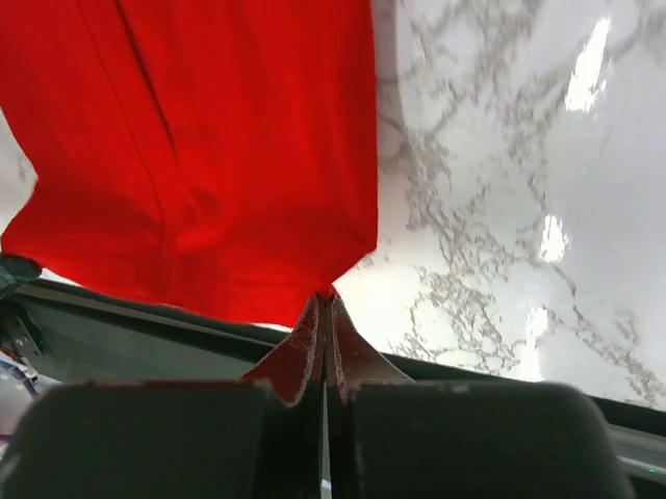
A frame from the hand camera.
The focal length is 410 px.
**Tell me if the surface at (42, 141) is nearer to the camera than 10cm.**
No

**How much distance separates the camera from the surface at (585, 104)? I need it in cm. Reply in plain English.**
The camera is 13cm from the surface at (585, 104).

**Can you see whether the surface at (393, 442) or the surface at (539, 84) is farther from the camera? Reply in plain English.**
The surface at (539, 84) is further.

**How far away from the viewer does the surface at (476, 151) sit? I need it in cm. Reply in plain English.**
I'd estimate 16cm.

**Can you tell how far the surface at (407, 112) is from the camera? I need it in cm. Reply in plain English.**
16cm, roughly.

